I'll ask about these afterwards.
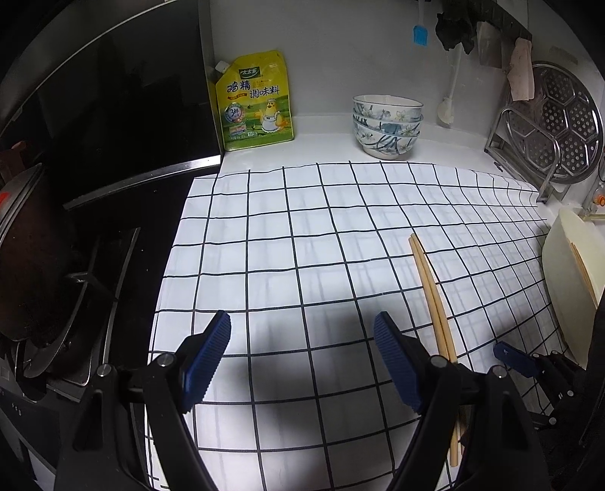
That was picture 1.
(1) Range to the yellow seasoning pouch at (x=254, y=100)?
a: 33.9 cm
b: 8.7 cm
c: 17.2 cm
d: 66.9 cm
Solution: a
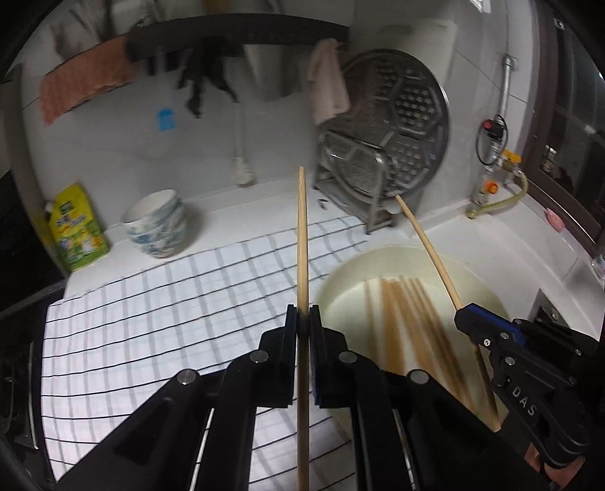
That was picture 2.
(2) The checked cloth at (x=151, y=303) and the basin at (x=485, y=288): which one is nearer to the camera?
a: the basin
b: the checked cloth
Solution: a
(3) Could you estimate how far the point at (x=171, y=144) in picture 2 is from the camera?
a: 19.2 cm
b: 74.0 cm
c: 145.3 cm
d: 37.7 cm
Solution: d
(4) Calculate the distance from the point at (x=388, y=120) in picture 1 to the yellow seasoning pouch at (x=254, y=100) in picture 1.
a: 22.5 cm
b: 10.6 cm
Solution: a
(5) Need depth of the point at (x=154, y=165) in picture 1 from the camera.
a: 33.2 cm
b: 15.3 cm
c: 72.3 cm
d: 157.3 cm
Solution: a
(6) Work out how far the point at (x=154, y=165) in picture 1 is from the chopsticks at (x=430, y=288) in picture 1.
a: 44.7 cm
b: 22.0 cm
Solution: a
